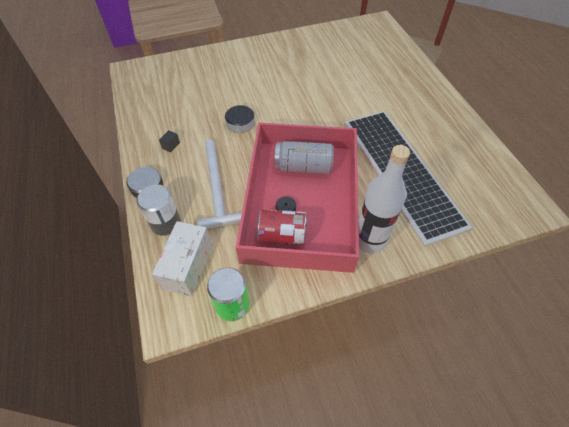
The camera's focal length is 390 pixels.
The picture puts the spot at pixel column 341, row 167 at a depth of 104.2 cm.
Between the spot at pixel column 437, row 386 and the can @ column 158, row 208, the one lying at greater depth is the spot at pixel column 437, row 386.
The distance between the lens and the box @ column 183, row 258 is 80.7 cm.
The camera is separated from the hammer @ column 217, row 194 by 96.7 cm.
The range from the camera to the spot at pixel column 53, row 293 is 98.9 cm.
The spot at pixel column 412, row 45 appears at a camera distance of 135.3 cm.
The distance from the camera to the spot at pixel column 439, row 213 is 94.2 cm.
The spot at pixel column 537, row 99 sits 230.5 cm from the camera.
